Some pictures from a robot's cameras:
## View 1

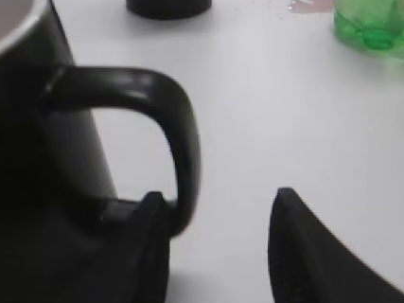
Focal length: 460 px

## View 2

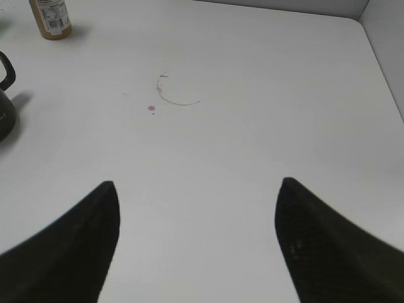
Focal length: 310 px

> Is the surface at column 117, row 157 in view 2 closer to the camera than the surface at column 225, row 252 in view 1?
No.
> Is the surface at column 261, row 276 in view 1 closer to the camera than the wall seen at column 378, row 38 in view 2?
Yes.
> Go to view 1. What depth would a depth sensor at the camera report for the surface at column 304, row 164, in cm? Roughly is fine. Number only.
19
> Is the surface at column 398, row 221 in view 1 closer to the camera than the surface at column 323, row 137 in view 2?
Yes.
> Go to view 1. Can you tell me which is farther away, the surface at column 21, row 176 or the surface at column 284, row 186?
surface at column 284, row 186
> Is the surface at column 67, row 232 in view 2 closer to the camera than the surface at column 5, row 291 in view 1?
Yes.
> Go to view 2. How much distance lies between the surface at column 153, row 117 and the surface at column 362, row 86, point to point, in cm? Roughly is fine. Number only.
34
